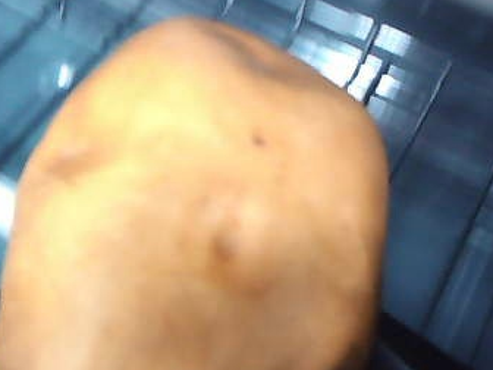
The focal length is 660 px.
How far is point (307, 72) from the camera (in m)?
0.101
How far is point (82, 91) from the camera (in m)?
0.094
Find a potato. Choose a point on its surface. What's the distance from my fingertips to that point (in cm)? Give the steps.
Where the fingertips would meet: at (181, 297), depth ≈ 13.4 cm
Potato: at (192, 276), depth ≈ 7.8 cm
Ahead = object depth − fingertip depth = 7.8 − 13.4 = -5.6 cm
Right of the fingertips ≈ 0.1 cm
Down from the fingertips ≈ -1.3 cm
Total distance = √(ahead² + right² + down²) = √((-5.6)² + 0.1² + (-1.3)²) = 5.7 cm
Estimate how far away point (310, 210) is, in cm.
8.5
